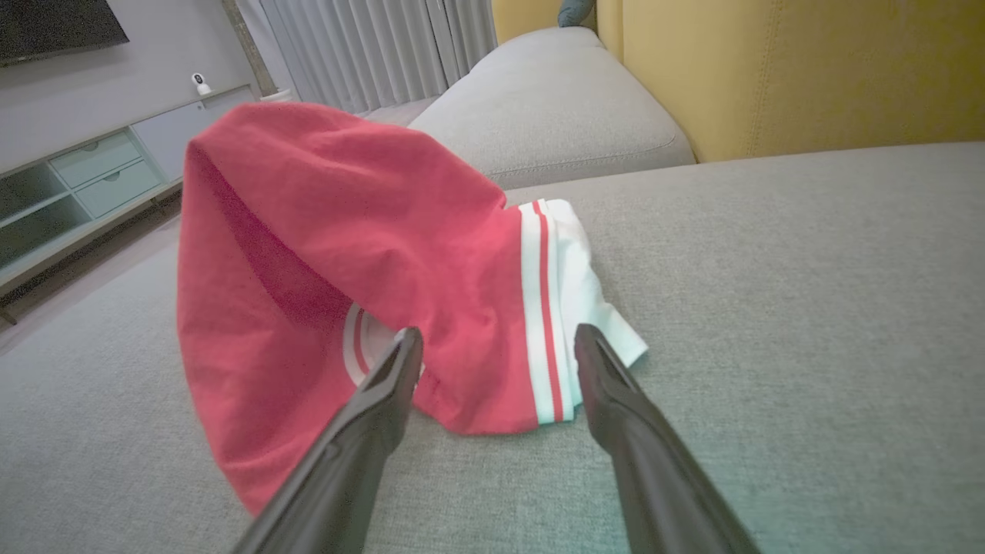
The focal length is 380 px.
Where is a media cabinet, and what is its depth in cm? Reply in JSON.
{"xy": [85, 191], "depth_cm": 166.4}
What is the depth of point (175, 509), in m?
0.166
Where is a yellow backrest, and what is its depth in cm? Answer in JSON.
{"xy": [809, 68], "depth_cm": 37.2}
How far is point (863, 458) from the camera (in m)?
0.122
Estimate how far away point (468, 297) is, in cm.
18.1
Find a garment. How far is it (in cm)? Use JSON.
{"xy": [346, 255], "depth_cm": 16.5}
